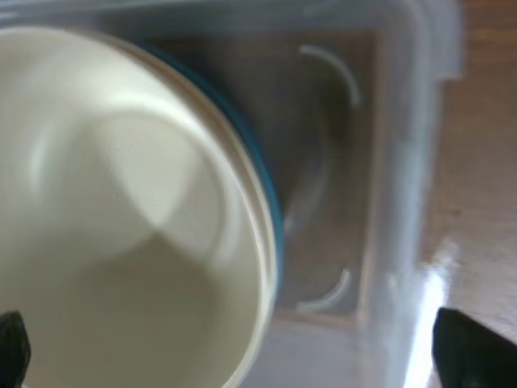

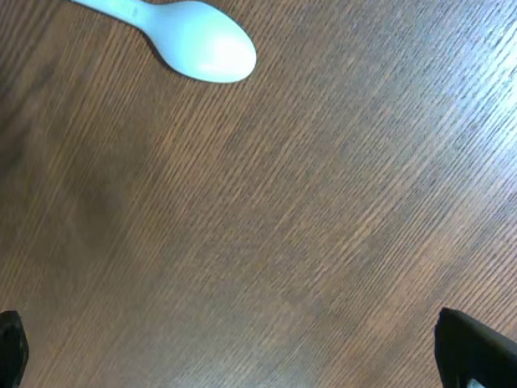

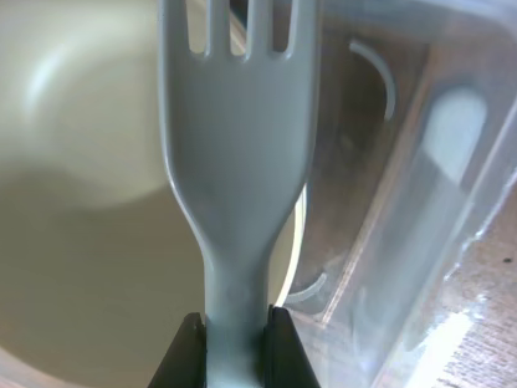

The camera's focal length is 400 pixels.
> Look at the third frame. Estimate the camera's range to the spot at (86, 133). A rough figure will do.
20 cm
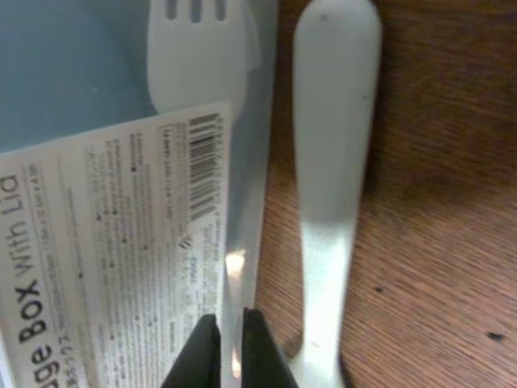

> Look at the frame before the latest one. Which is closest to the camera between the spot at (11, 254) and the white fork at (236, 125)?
the white fork at (236, 125)
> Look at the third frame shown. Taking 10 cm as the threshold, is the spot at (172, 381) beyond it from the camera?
nope
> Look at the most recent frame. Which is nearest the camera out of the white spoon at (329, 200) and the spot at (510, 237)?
the spot at (510, 237)
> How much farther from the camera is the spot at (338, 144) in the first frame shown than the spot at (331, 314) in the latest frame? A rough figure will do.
8 cm
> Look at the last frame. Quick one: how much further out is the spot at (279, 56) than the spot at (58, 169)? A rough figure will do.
5 cm
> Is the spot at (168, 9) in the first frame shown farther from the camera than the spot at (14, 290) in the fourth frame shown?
yep
